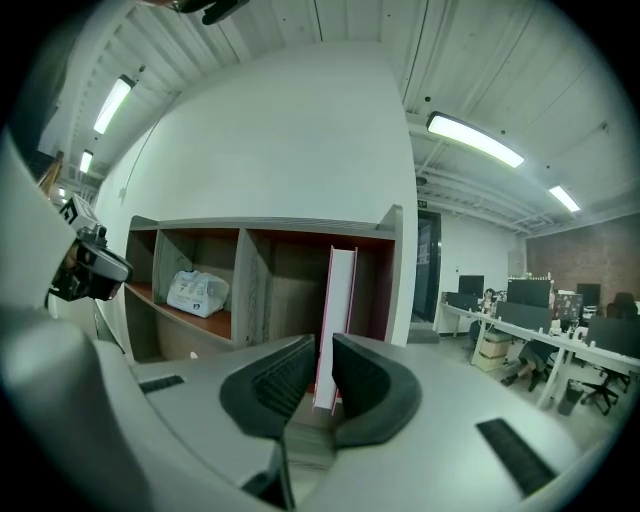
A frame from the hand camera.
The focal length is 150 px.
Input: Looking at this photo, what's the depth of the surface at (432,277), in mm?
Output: about 2563 millimetres
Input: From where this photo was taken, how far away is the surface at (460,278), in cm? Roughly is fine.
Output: about 208 centimetres
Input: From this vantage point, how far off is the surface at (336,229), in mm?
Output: about 219 millimetres
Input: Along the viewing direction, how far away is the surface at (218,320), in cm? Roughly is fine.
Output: about 30 centimetres
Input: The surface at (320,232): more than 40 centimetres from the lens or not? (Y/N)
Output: N
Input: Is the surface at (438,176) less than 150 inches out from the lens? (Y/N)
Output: Y
